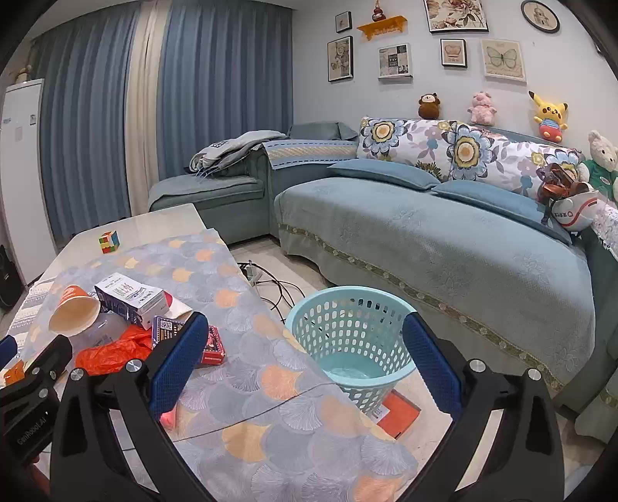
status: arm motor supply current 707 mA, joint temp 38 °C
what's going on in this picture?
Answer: it's a living room seen from behind a black gripper, with a cluttered cloth-covered table, a plastic basket on the floor and a blue-green sofa along the wall.
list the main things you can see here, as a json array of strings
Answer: ["sofa", "cushions", "plush toys", "framed pictures", "curtains", "plastic basket", "table with patterned cloth", "puzzle cube", "paper cup", "small boxes", "red plastic bag", "black cables", "gripper fingers"]
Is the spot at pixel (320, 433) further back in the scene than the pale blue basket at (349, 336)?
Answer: no
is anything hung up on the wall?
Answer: yes, there are several framed pictures on it.
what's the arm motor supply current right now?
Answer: 707 mA
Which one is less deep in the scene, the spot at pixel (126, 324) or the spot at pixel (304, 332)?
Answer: the spot at pixel (126, 324)
